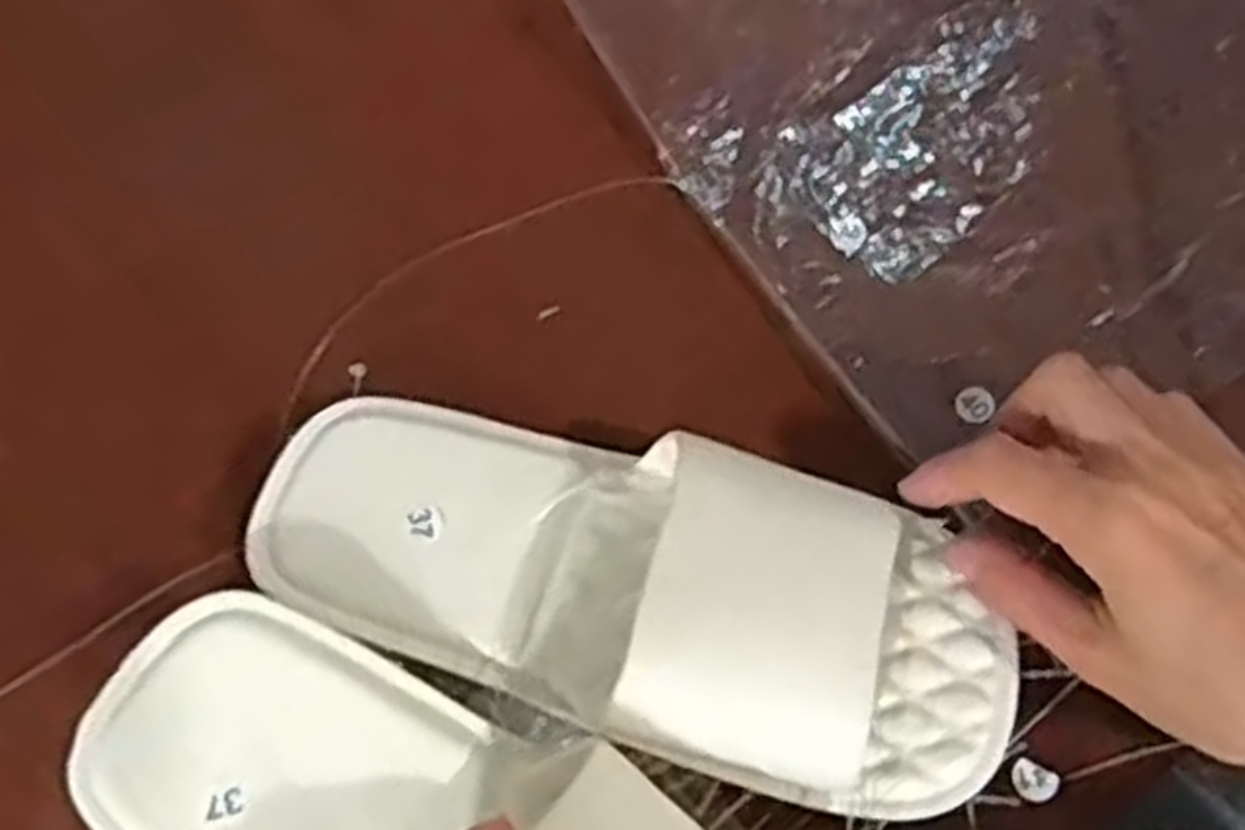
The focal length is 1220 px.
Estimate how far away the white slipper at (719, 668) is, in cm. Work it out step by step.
Edge pixels: (269, 468), (1013, 732)
Actual span parallel to the image plane ≈ 23.5 cm
Span in pixels = √((1013 − 269)² + (732 − 468)²) = 789 px
Depth = focal length × actual span ÷ span in pixels = 1220 × 23.5 ÷ 789 = 36.3 cm
